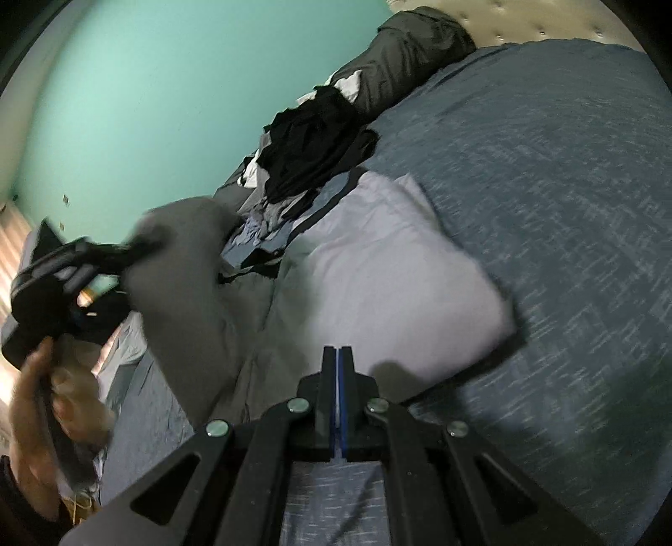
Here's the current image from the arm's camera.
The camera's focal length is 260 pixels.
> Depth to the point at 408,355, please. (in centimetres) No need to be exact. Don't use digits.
Thirteen centimetres.
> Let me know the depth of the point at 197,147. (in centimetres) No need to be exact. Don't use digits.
Ninety-eight centimetres.
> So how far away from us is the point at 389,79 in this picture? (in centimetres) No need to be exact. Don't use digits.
Fifty-nine centimetres.
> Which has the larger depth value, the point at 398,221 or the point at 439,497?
The point at 398,221.
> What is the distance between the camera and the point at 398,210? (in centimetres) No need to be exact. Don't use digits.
Twenty-one centimetres.
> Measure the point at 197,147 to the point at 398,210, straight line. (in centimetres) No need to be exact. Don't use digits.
One hundred twenty-one centimetres.
